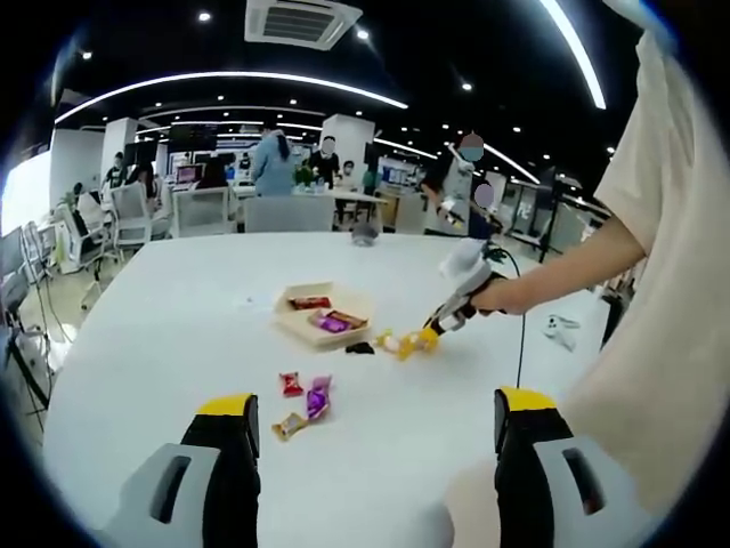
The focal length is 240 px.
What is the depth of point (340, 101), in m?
4.42
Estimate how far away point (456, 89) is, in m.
3.04
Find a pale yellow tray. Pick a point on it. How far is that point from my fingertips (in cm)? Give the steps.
Where the fingertips would meet: at (367, 374), depth ≈ 12.4 cm
Pale yellow tray: at (348, 301), depth ≈ 56.9 cm
Ahead = object depth − fingertip depth = 56.9 − 12.4 = 44.5 cm
Right of the fingertips ≈ -5.3 cm
Down from the fingertips ≈ 0.0 cm
Total distance = √(ahead² + right² + down²) = √(44.5² + (-5.3)² + 0.0²) = 44.8 cm
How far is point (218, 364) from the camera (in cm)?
32.3
